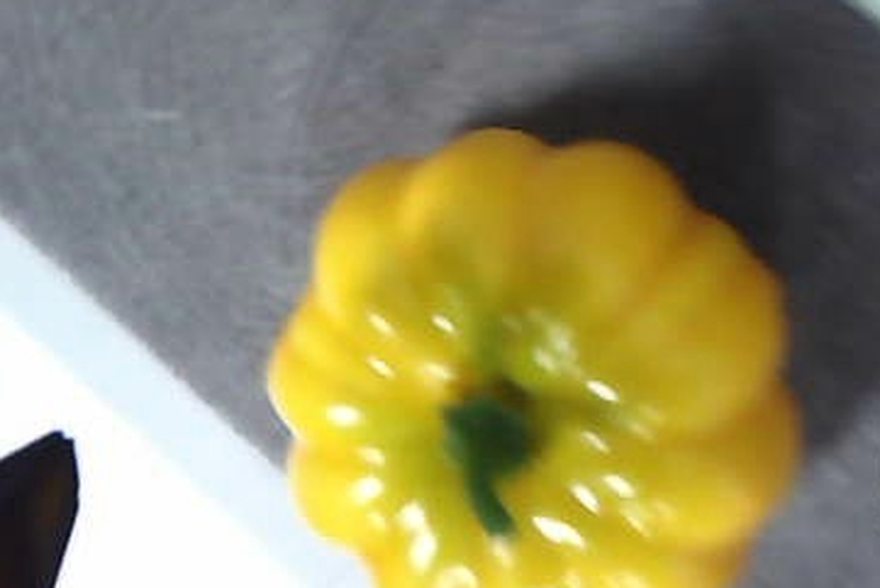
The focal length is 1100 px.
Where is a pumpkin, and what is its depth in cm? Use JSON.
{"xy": [535, 389], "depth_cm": 15.3}
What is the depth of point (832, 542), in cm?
19.6
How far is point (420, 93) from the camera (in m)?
0.20
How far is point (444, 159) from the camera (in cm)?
16.1
